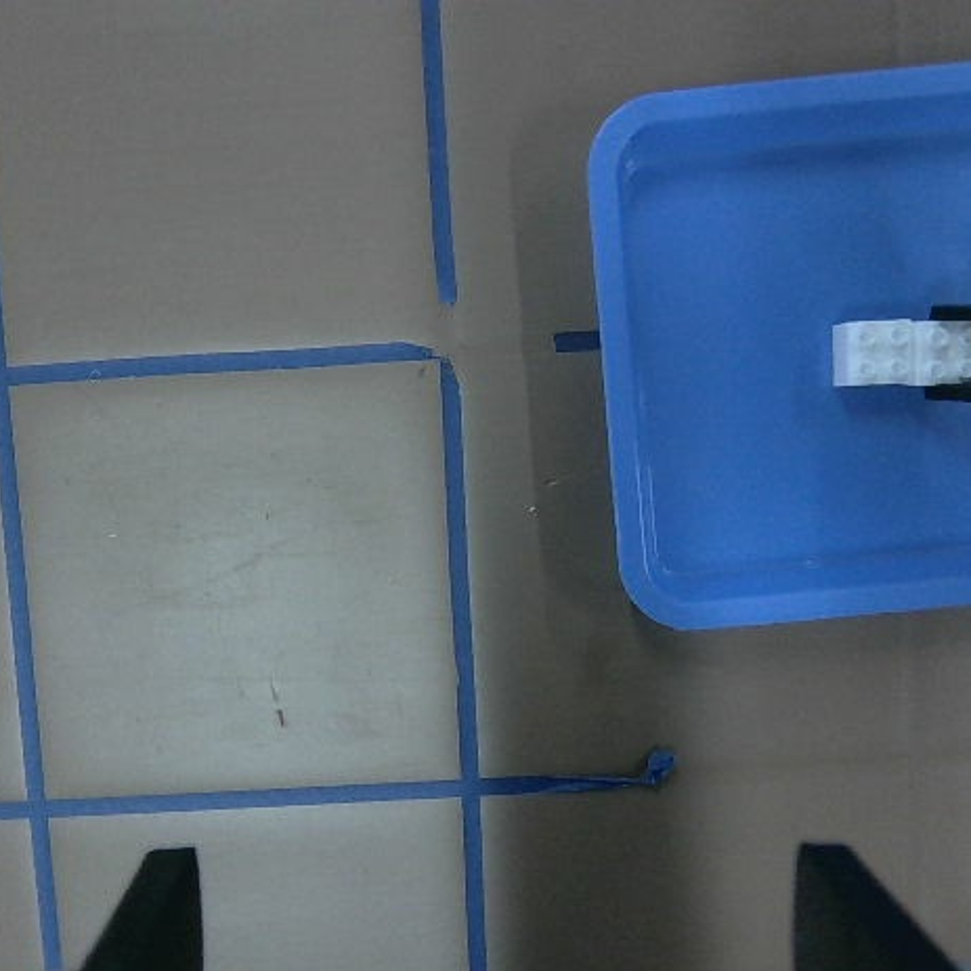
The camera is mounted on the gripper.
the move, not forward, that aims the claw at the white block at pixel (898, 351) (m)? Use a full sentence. The horizontal and vertical correction to target the white block at pixel (898, 351) is 0.226 metres to the right and 0.101 metres up.
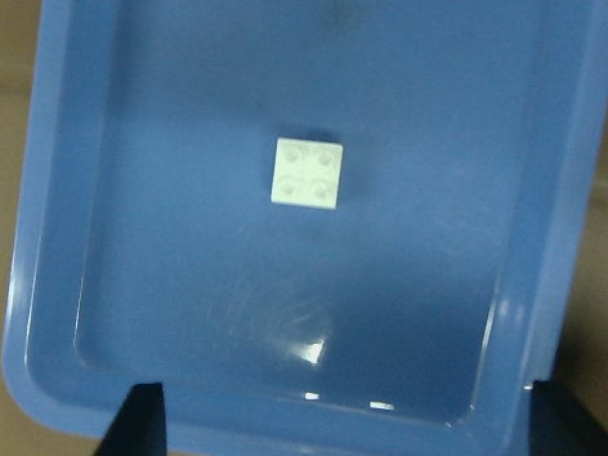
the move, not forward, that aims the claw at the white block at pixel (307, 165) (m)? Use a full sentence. The horizontal and vertical correction to target the white block at pixel (307, 165) is 0.011 metres to the left and 0.046 metres up.
